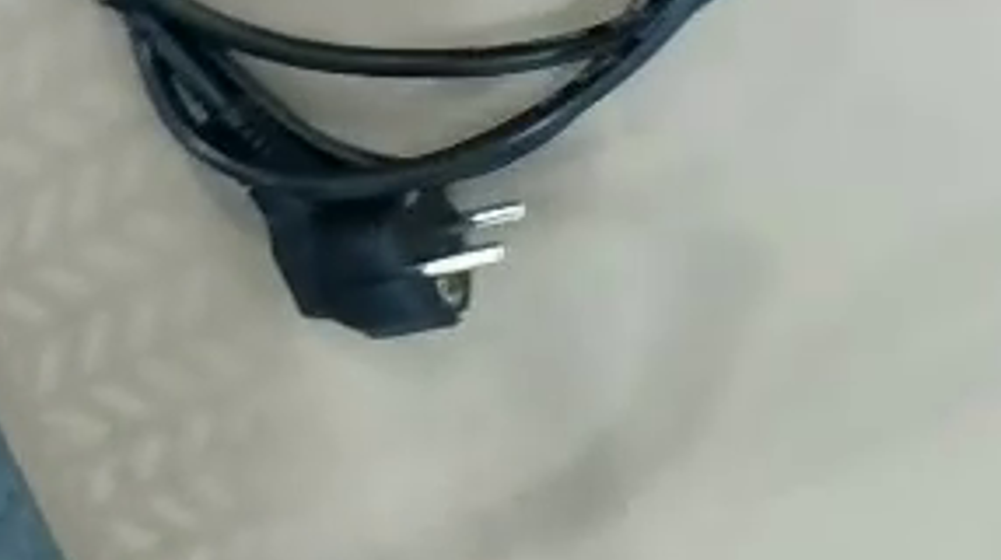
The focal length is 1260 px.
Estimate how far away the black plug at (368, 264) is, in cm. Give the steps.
Actual span ≈ 4.8 cm
Edges: (278, 264), (491, 264)
Apparent span = 491 - 278 = 213 px
Depth = focal length · actual span / apparent span = 1260 · 4.8 / 213 = 28.4 cm
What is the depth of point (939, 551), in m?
0.340
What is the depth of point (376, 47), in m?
0.267
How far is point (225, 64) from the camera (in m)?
0.274
